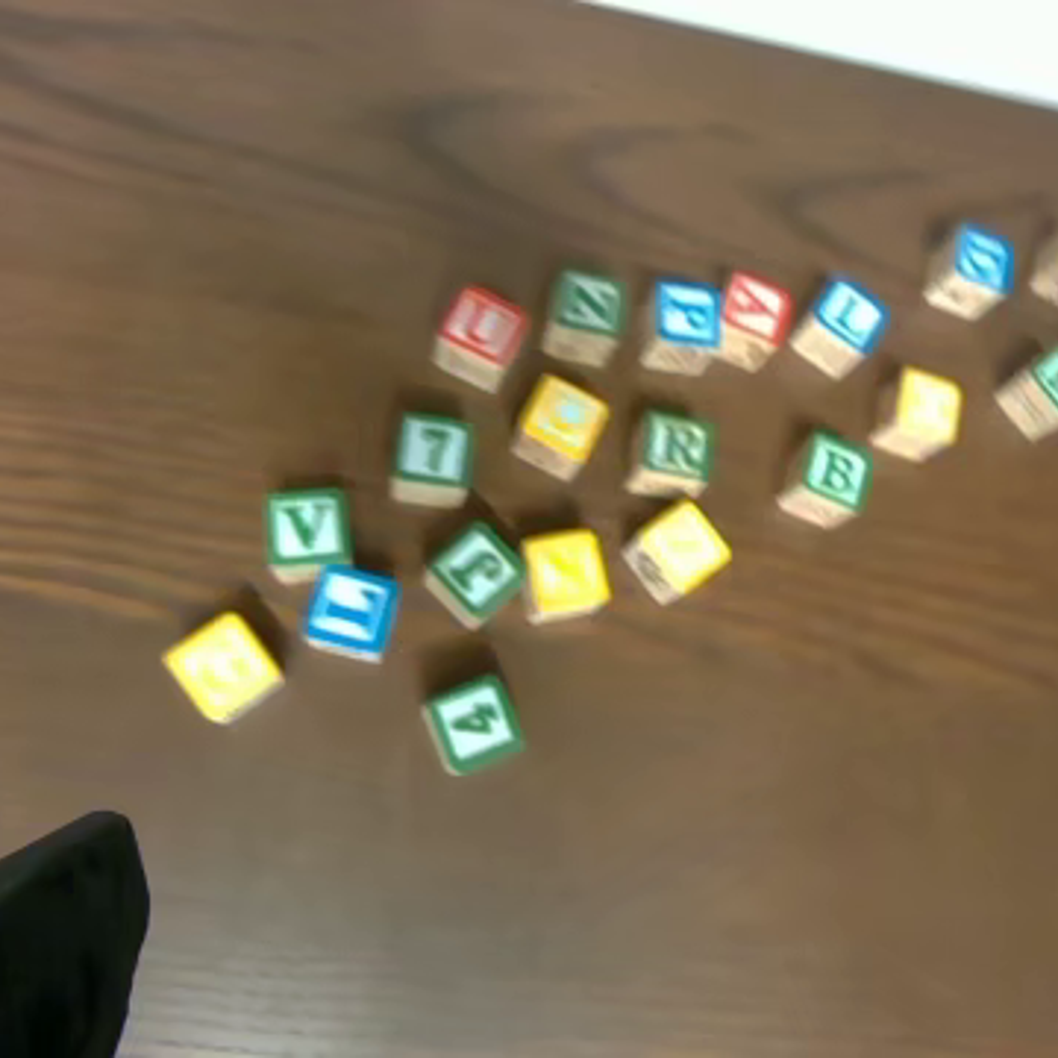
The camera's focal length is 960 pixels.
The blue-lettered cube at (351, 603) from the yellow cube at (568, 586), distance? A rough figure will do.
0.09 m
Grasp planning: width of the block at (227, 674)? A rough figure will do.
0.03 m
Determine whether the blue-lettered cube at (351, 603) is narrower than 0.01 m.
No
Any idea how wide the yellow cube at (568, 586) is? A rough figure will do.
0.03 m
